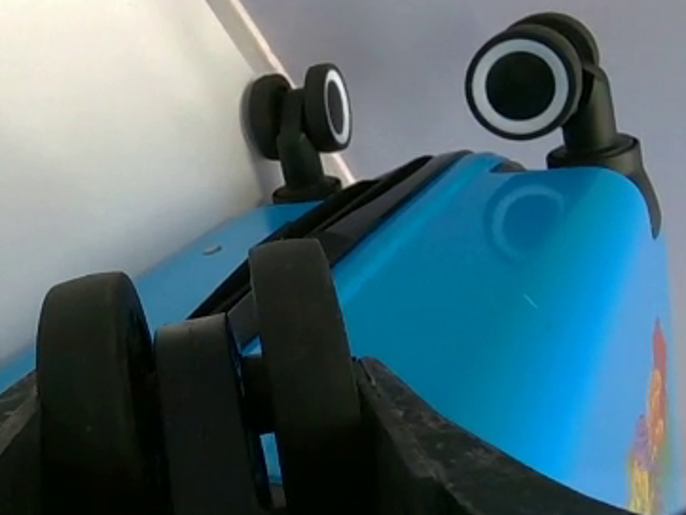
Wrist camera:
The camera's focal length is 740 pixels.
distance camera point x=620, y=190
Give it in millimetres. 348 millimetres
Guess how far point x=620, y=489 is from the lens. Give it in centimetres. 24.1 centimetres
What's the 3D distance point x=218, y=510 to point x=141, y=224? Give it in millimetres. 279 millimetres
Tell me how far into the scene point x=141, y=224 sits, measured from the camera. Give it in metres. 0.370 metres
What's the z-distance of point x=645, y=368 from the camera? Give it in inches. 12.5 inches
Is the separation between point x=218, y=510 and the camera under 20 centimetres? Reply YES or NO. YES
